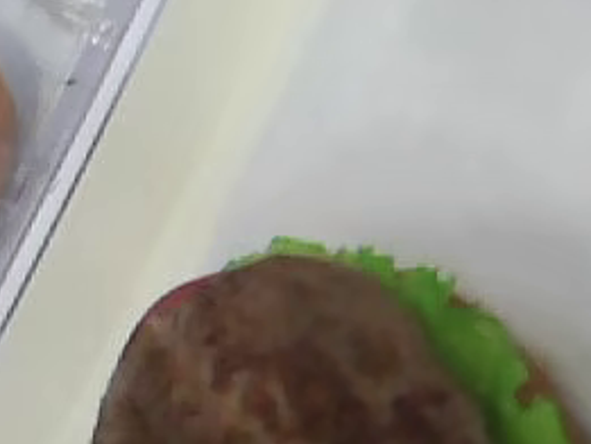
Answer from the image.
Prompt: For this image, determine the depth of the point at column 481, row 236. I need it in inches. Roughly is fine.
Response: 8 in

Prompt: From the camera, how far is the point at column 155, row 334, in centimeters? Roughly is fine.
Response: 21 cm

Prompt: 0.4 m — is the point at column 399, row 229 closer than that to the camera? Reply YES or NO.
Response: YES

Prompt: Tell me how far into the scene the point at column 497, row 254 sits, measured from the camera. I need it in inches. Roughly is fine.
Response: 8 in

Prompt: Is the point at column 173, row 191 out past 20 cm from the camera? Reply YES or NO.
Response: YES

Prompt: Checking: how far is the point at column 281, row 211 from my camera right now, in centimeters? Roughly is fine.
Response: 25 cm

